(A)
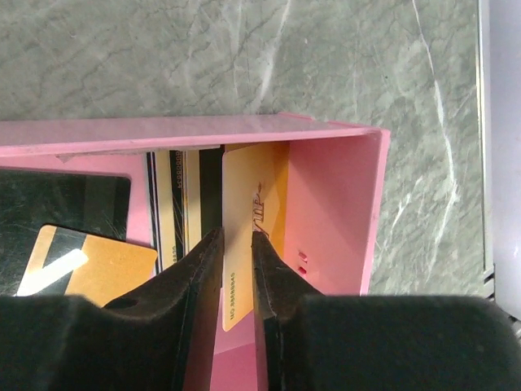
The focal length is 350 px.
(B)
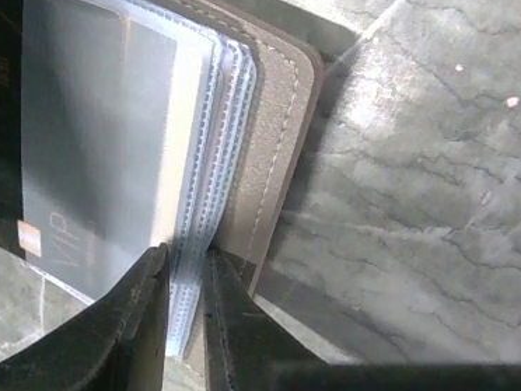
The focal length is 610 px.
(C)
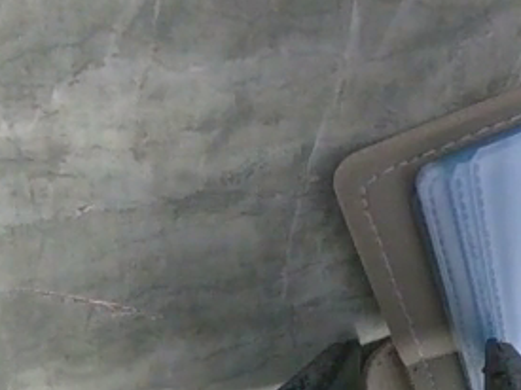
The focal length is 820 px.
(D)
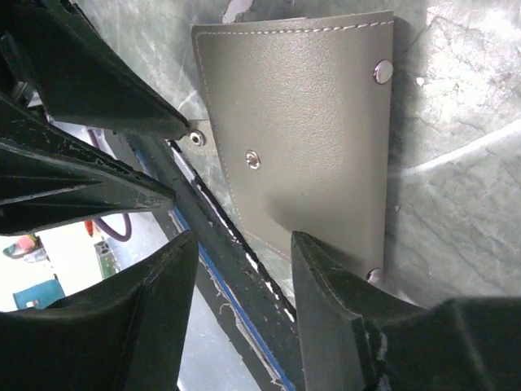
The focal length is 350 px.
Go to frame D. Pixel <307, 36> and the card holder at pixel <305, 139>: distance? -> 1.3 in.
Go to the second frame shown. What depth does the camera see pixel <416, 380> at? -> 1.3 in.
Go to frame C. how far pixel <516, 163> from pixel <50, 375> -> 3.2 in.
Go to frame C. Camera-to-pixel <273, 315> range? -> 5.6 in.
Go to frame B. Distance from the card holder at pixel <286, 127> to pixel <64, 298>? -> 4.6 in.
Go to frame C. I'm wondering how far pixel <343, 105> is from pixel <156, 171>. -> 1.1 in.
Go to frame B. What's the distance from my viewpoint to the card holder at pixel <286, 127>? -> 4.9 in.
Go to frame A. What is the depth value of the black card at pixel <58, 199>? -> 5.8 in.
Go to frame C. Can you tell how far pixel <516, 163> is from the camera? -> 4.9 in.
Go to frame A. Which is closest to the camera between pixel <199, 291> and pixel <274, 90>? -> Pixel <199, 291>.
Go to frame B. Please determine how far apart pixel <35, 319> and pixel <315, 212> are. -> 5.2 in.
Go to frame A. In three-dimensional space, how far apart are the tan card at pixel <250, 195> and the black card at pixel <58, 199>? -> 3.3 in.
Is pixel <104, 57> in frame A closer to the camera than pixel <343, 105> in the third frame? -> No.
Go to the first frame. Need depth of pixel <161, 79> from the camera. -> 6.3 in.
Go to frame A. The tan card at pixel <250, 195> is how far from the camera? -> 6.6 in.
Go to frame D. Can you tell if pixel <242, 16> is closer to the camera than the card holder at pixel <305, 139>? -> No.
